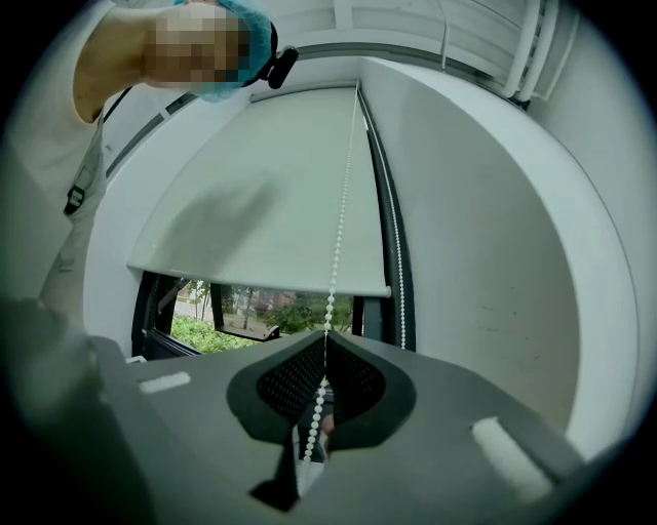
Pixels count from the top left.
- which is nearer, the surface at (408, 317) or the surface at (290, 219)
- The surface at (408, 317).
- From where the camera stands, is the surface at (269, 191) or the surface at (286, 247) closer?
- The surface at (286, 247).
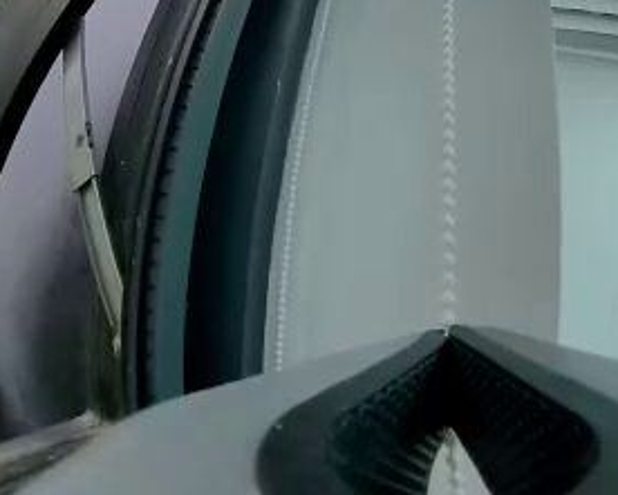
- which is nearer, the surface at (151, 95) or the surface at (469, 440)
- The surface at (469, 440).
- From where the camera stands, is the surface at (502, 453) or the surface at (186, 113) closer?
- The surface at (502, 453).
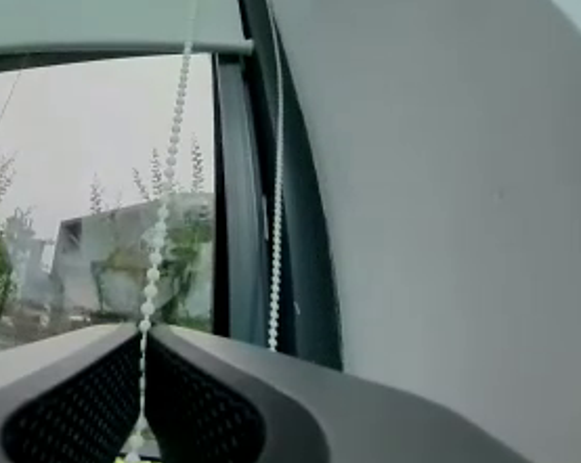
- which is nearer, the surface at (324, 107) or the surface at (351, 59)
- The surface at (351, 59).
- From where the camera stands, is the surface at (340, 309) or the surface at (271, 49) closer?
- The surface at (340, 309).
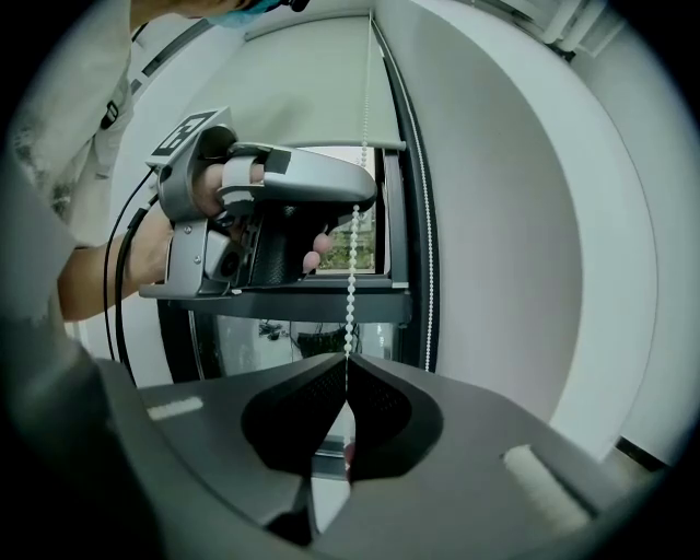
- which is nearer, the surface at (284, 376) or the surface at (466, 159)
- The surface at (284, 376).
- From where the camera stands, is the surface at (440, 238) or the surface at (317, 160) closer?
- The surface at (317, 160).
